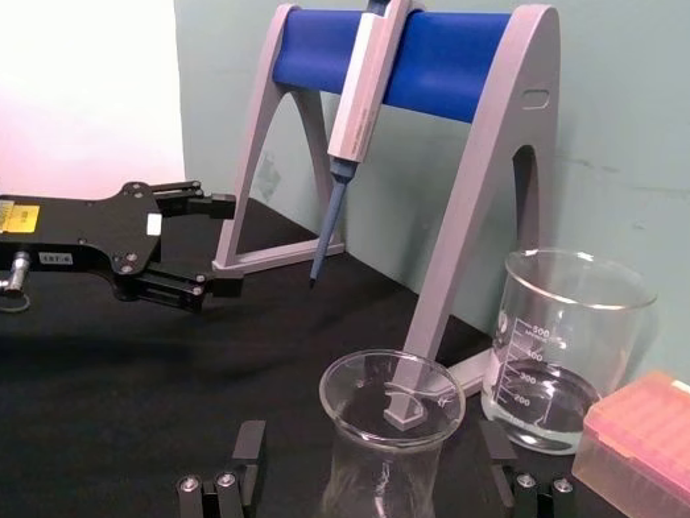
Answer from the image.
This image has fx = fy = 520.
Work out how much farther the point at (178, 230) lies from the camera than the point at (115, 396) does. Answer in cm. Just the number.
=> 31.7
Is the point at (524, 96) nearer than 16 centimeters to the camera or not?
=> nope
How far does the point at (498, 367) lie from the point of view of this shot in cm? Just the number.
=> 35.8
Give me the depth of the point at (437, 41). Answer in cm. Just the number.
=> 35.8
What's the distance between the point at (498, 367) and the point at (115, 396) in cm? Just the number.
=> 27.3
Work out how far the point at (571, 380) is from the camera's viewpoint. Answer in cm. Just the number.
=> 32.7
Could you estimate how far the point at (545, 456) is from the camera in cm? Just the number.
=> 34.8
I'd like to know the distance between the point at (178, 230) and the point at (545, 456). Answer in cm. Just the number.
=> 52.2
